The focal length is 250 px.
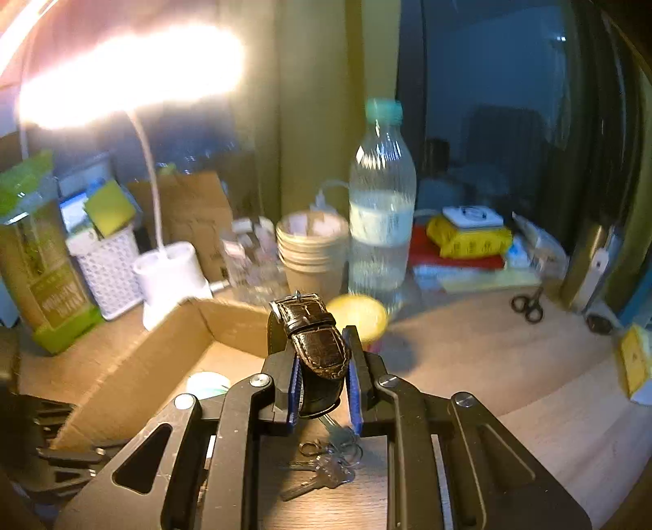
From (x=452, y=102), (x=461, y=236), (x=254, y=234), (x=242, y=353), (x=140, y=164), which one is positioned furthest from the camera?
(x=452, y=102)

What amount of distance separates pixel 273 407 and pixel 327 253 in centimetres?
17.7

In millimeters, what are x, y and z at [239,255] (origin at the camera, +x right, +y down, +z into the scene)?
(-84, -12, 248)

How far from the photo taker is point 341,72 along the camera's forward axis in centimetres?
28.5

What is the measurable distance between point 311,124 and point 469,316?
352mm

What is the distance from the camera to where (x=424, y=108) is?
0.394 metres

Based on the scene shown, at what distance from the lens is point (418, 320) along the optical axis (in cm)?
29.0

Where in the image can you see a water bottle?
[381, 212]

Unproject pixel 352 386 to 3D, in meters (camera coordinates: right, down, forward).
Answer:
(0.011, 0.042, 0.081)

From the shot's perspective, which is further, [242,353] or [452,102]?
[452,102]

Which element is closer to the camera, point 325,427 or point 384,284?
point 325,427

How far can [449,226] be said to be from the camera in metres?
0.340

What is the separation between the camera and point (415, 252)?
1.166 ft

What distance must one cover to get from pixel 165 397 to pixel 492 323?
390 millimetres

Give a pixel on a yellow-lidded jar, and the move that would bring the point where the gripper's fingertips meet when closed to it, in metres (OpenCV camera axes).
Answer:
(359, 318), offset (0.031, 0.009, 0.086)

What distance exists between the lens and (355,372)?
8.6cm

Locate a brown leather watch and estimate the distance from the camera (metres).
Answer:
[318, 338], 0.107 metres

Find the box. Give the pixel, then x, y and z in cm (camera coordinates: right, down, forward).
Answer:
(155, 355), at (-15.4, 8.2, 18.4)

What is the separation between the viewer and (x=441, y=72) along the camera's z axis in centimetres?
35.0

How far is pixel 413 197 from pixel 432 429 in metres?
0.195

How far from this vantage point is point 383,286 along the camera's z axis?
10.20 inches
